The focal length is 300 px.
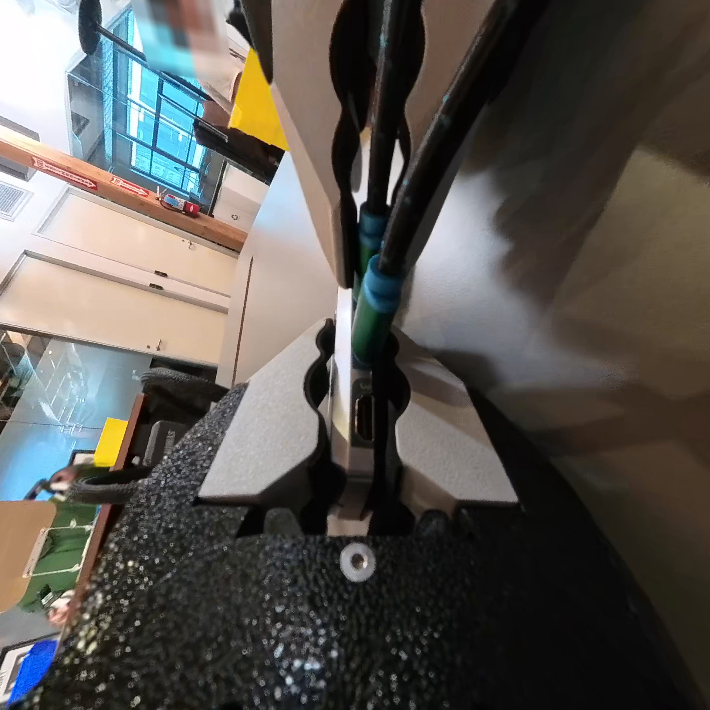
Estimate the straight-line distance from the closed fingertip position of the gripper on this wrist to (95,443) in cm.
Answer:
399.2

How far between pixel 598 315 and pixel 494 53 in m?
0.072

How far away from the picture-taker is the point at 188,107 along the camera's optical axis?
4425 millimetres

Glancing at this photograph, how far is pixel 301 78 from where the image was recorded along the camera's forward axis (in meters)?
0.087

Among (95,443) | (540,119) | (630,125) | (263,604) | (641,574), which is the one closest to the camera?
(263,604)

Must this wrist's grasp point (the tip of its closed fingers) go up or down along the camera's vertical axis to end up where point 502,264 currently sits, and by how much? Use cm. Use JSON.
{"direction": "up", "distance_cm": 2.0}

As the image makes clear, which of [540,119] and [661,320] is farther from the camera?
[540,119]

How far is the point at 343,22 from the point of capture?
0.280 feet

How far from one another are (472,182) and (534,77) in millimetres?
44

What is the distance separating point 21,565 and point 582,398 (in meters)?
1.752

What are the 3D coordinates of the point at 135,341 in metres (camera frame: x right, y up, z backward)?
(-2.681, 0.165, -3.633)

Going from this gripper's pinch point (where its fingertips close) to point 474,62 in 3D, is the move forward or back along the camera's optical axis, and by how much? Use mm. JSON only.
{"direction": "back", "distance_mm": 103}

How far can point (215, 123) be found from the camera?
5.605ft

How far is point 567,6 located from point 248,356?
42.5cm

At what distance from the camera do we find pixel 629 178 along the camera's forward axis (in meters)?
0.088

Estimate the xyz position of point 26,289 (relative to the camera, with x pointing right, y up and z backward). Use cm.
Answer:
(-358.1, 71.6, -325.0)

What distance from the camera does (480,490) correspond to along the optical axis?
0.065 m

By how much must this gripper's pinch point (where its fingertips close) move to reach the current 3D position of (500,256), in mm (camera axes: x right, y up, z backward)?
(58, 24, 33)

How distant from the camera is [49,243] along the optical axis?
3.524 metres

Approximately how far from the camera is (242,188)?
4064 mm

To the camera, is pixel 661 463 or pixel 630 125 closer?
pixel 661 463

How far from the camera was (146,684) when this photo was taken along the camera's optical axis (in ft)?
0.124

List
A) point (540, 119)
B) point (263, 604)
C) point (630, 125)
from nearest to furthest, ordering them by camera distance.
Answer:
point (263, 604) → point (630, 125) → point (540, 119)

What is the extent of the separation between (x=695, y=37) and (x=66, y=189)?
583.5 centimetres

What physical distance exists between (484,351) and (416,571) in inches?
3.38

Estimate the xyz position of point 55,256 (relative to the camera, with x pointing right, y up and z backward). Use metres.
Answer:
(-3.515, 1.161, -3.497)

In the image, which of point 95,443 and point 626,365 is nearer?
point 626,365
